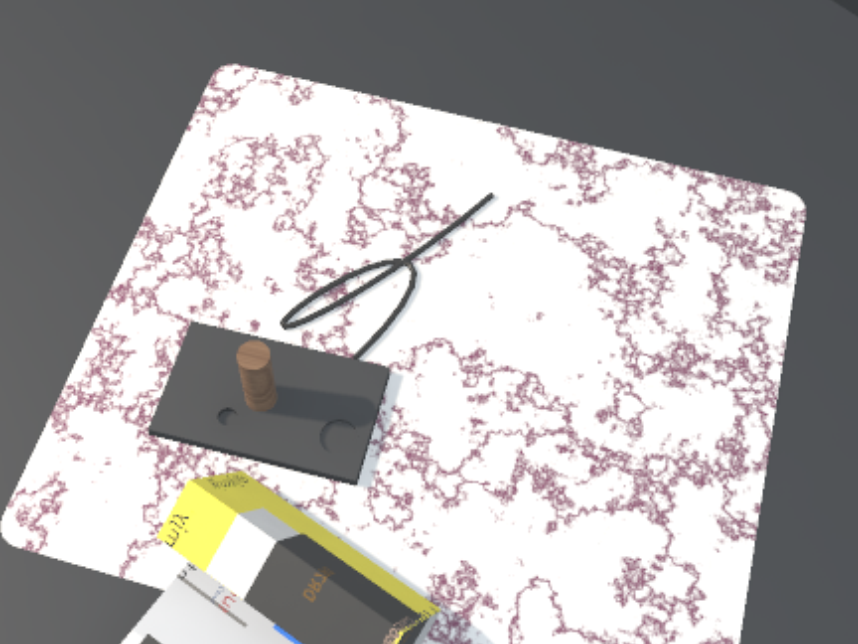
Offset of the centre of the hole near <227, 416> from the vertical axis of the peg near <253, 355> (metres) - 0.025 metres
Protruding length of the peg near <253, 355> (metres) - 0.057 metres
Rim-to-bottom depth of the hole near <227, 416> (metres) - 0.005 metres
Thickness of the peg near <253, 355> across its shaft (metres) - 0.020 metres
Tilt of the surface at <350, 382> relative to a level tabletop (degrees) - 0 deg
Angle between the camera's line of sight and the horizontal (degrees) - 60 deg
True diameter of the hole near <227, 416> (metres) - 0.013 metres
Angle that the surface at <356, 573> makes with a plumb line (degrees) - 33 deg
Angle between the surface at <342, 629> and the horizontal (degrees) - 33 deg
